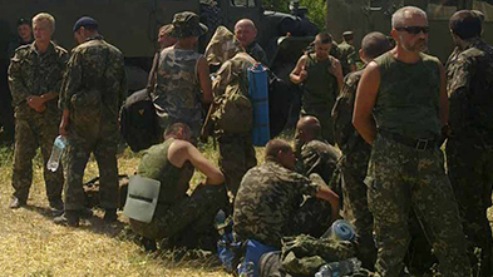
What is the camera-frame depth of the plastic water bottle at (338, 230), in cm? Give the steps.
Edge pixels: (323, 235), (355, 235)
True size across the line of sight ~ 21.8 cm
Size in pixels = 355 - 323 = 32 px
Focal length ~ 850 px
Depth = focal length * true size / size in pixels = 850 * 21.8 / 32 = 579.1 cm
